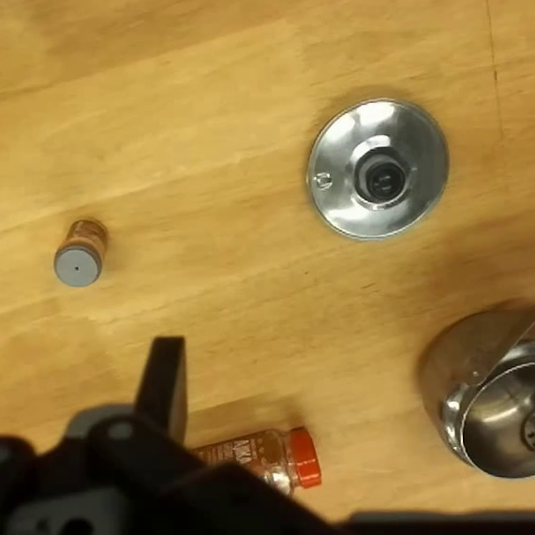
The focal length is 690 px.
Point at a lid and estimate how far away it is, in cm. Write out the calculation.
Pixel: (305, 458)
Endpoints: (297, 427), (312, 486)
Span in the image = √((312 - 297)² + (486 - 427)²) = 61 px
True span ≈ 4.6 cm
Depth = focal length · true span / span in the image = 690 · 4.6 / 61 = 52.0 cm
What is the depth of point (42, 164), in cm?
44.1
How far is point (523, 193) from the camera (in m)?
0.474
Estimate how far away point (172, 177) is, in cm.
45.1
